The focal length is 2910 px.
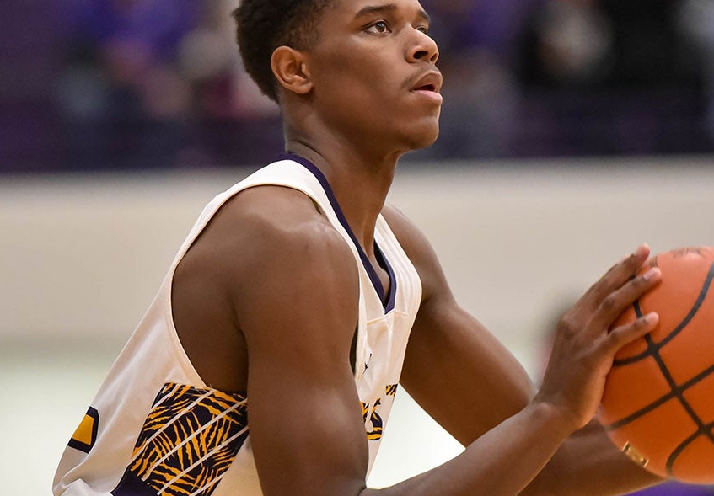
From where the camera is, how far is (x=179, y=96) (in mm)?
20157

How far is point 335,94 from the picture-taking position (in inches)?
254

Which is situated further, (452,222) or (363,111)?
(452,222)

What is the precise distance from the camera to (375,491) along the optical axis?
17.9 ft

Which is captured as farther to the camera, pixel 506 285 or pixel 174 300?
pixel 506 285

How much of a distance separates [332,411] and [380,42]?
120 centimetres

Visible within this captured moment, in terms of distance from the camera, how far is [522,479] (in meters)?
5.50

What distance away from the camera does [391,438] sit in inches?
844

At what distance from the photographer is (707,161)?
19.7 meters

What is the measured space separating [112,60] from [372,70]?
14.0 m

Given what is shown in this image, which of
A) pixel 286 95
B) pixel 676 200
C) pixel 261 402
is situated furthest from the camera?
pixel 676 200

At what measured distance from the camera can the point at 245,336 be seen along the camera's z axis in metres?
5.75

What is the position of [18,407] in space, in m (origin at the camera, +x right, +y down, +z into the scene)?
(-2.50, 1.18, 21.54)

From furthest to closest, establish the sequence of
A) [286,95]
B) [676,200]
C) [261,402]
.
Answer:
[676,200]
[286,95]
[261,402]

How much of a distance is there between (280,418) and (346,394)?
0.15 meters

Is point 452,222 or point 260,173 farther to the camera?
point 452,222

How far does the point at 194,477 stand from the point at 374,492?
67cm

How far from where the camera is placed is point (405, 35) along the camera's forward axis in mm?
6476

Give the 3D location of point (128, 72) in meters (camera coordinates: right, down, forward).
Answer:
(-1.59, -1.22, 20.19)

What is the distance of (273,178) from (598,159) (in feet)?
45.6

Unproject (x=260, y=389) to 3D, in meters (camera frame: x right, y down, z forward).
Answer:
(-0.19, 0.27, 5.61)

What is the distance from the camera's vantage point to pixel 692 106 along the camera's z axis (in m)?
19.8

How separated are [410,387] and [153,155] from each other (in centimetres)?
1235
